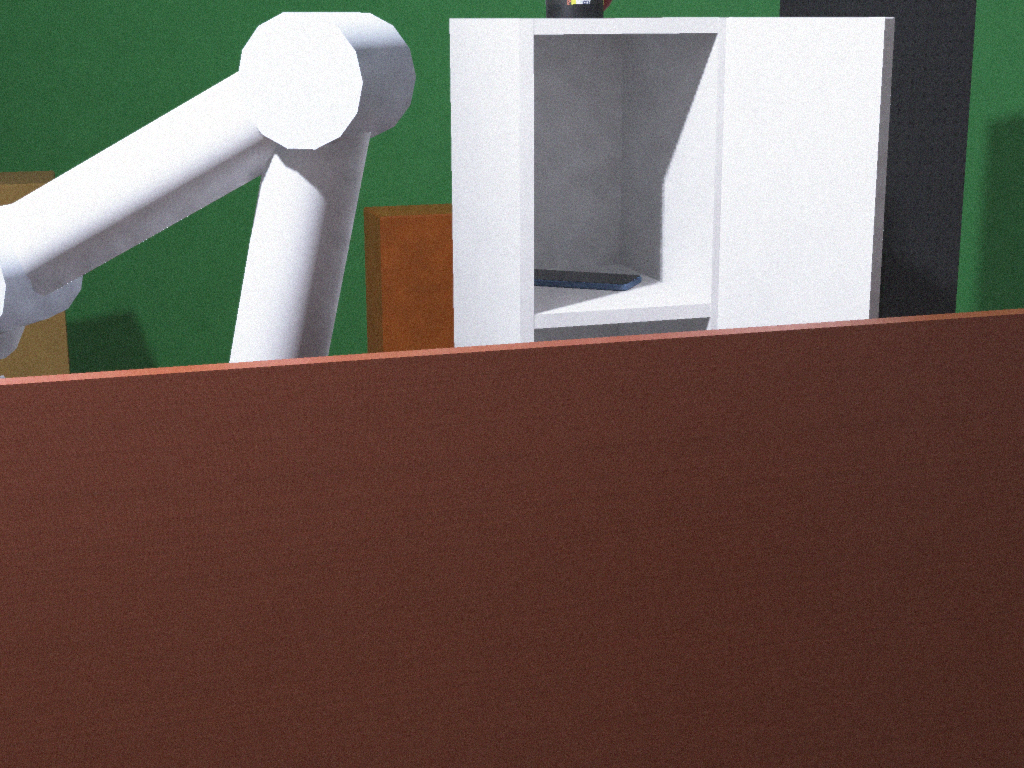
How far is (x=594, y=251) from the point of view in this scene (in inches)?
75.04

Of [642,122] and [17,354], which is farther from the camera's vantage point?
[17,354]

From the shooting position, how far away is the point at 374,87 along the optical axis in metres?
1.157

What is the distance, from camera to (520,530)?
45.19 inches

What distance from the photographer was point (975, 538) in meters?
1.273

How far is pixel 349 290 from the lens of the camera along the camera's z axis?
4561 mm

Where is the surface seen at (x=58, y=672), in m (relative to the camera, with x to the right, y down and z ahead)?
(-0.326, 0.208, 1.069)

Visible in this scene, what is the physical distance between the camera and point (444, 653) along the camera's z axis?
115.3 centimetres

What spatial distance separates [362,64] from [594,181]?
0.779 metres

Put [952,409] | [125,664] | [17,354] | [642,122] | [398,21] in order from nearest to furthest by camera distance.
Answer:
[125,664]
[952,409]
[642,122]
[17,354]
[398,21]

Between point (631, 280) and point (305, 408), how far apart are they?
75.2cm

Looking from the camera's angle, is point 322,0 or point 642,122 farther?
point 322,0

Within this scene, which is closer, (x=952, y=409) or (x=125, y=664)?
(x=125, y=664)

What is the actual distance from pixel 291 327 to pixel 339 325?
11.143ft

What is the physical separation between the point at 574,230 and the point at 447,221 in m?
1.510

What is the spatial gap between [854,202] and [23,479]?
33.30 inches

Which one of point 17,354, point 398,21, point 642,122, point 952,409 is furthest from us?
point 398,21

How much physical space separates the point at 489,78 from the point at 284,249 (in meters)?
0.518

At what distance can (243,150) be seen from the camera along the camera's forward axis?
1187 mm

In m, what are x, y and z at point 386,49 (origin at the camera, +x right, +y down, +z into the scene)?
(-0.100, -0.267, 1.186)

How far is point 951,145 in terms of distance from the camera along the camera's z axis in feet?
7.646

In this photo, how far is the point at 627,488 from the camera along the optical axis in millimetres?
1166

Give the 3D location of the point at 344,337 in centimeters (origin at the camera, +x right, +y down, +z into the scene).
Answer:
(-51.9, -14.4, 460.3)
